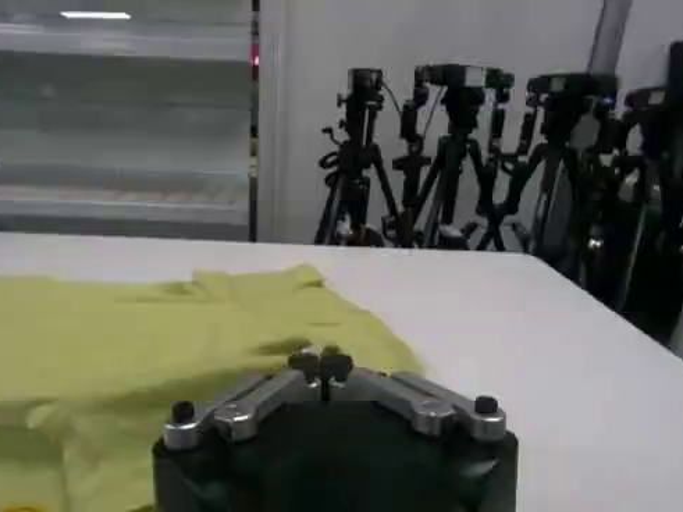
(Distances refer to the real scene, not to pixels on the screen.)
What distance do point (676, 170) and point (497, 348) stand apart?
115.4cm

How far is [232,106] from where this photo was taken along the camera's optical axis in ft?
4.495

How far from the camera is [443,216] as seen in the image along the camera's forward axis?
51.25 inches

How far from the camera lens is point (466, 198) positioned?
61.41 inches

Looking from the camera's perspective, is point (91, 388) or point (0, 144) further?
point (0, 144)

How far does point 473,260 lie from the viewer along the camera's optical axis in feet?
2.195

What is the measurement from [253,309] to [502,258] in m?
0.399

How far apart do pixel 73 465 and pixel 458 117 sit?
116.2 cm

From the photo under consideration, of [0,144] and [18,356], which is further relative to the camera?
[0,144]

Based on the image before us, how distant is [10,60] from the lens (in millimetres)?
1278

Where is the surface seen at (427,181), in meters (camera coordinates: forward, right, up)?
(1.303, 0.237, 0.206)

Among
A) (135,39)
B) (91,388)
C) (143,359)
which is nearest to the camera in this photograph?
(91,388)

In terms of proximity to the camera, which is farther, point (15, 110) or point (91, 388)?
point (15, 110)

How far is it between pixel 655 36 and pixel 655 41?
0.51 inches

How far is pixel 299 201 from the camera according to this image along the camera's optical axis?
1617 mm

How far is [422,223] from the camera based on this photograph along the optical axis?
130.9 centimetres

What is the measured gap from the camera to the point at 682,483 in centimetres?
29.5

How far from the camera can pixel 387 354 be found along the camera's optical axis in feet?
1.317

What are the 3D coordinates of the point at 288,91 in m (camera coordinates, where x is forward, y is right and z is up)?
(1.519, -0.176, 0.542)

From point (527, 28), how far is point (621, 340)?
1431 millimetres

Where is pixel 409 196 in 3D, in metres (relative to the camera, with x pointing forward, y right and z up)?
(1.238, 0.178, 0.155)

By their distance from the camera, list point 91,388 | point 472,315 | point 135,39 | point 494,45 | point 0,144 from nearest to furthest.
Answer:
1. point 91,388
2. point 472,315
3. point 135,39
4. point 0,144
5. point 494,45

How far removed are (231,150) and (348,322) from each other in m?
1.090
